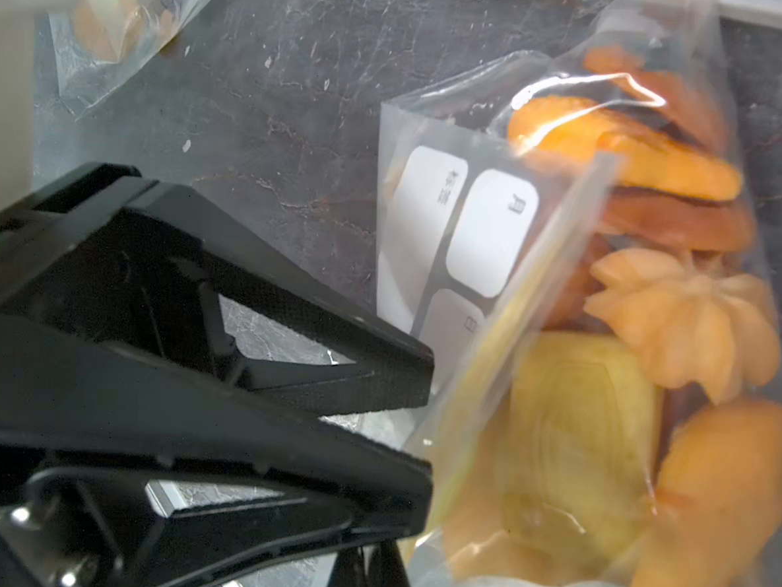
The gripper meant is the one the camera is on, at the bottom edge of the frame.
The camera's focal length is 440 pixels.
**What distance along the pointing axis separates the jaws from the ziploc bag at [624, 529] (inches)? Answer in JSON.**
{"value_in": 0.6}

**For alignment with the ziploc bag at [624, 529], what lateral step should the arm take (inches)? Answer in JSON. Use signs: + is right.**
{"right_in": 2.6}

